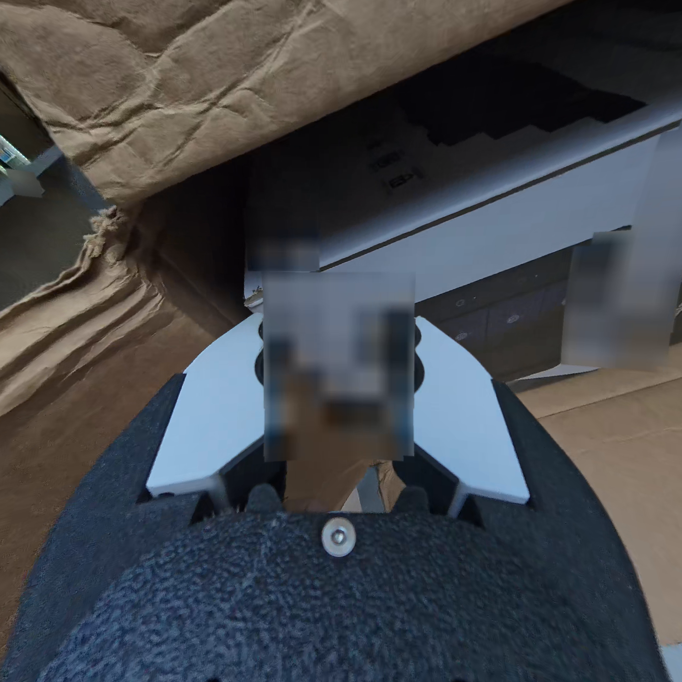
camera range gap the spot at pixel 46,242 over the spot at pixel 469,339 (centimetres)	192.3
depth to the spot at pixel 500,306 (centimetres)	18.3
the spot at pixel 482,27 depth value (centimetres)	6.2
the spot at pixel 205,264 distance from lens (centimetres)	13.5
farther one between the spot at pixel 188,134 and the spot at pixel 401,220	spot at pixel 401,220
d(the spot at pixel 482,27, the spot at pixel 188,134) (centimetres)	7.0
